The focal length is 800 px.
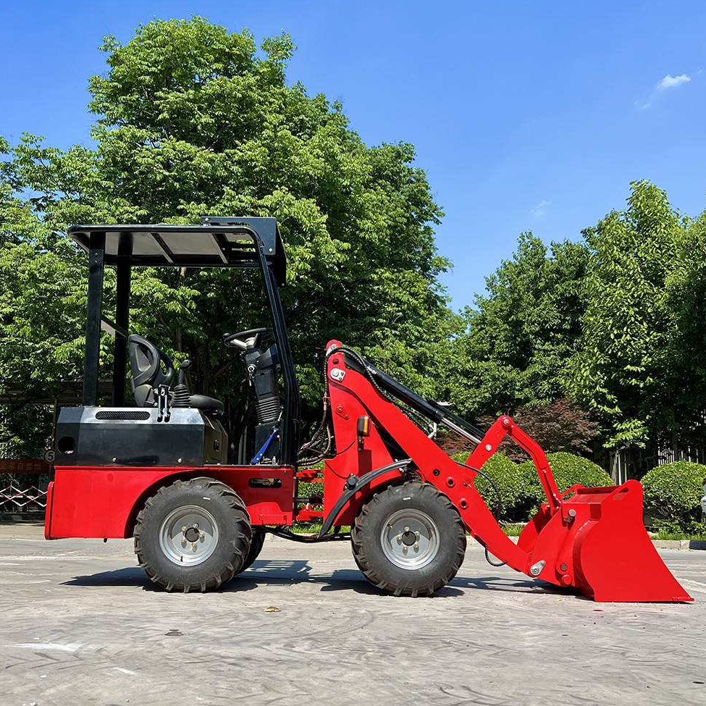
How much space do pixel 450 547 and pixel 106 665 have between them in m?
3.51

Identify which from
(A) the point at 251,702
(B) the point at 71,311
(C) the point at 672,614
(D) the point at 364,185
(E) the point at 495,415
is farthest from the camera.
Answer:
(E) the point at 495,415

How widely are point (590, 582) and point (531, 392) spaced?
3060cm

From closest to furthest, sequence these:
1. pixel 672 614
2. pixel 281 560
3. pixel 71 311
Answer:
pixel 672 614 → pixel 281 560 → pixel 71 311

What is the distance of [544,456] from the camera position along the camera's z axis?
24.5 feet

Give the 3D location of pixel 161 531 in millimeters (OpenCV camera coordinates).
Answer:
(-1686, 1566, 7035)

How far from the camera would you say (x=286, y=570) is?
9.46 meters

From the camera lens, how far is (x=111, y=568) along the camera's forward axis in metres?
9.83

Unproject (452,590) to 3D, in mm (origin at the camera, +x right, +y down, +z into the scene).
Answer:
(945, 2262, 7624)

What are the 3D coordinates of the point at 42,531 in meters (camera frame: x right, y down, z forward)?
(-7.67, 4.42, 19.77)

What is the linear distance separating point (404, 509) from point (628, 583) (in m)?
2.02

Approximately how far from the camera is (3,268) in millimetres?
21173

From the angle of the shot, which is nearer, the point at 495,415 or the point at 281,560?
the point at 281,560

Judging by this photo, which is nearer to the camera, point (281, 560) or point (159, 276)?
point (281, 560)

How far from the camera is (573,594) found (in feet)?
24.3

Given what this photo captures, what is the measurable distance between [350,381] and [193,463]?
164 centimetres

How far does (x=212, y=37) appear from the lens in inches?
947

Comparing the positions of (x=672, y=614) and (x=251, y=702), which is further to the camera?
(x=672, y=614)

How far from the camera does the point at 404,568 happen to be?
23.0ft

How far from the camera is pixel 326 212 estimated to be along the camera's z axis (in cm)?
2426

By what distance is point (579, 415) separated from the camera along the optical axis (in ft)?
84.0

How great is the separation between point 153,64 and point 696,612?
21.2 meters

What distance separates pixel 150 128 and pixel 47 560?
14.8 meters
